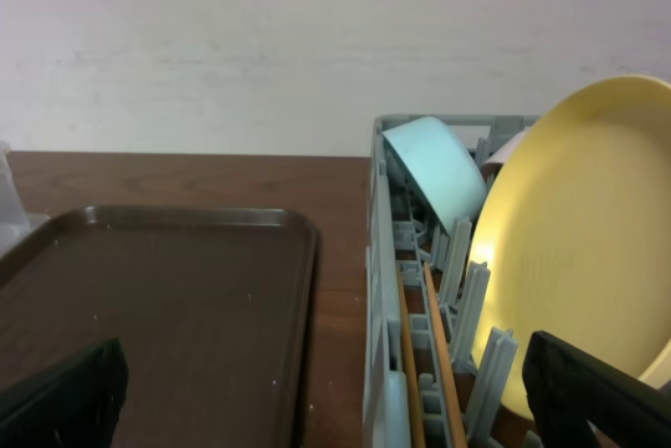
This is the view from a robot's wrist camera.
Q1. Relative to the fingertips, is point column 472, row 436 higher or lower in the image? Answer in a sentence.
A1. Point column 472, row 436 is lower in the image.

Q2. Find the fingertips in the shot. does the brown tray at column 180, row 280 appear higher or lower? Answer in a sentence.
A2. The brown tray at column 180, row 280 is higher in the shot.

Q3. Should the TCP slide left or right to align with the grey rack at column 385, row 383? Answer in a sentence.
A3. To line up with the grey rack, the gripper must shift right.

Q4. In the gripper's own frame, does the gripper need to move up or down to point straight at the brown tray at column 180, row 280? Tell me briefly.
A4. Go down.

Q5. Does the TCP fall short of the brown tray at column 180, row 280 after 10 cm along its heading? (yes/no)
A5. Yes

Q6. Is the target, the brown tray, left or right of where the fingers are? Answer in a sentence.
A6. To line up with the brown tray, the gripper must shift left.

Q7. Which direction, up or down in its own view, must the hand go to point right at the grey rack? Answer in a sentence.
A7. Seen from the hand camera, aiming at the grey rack calls for a shift down.

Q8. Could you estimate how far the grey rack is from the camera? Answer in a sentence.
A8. From the lens, the grey rack is about 16.4 cm away.

